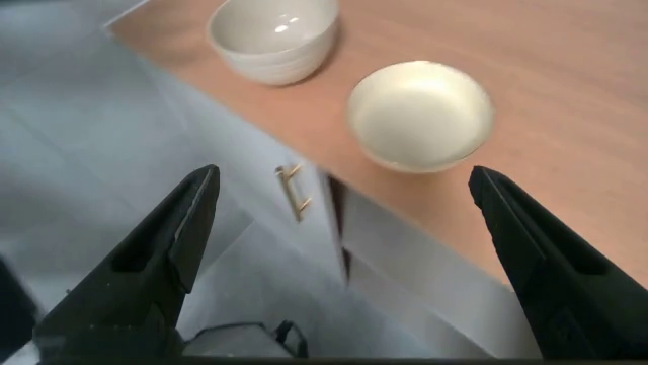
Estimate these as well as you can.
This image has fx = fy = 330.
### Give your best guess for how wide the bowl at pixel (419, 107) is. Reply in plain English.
Measured across, the bowl at pixel (419, 107) comes to 14.0cm.

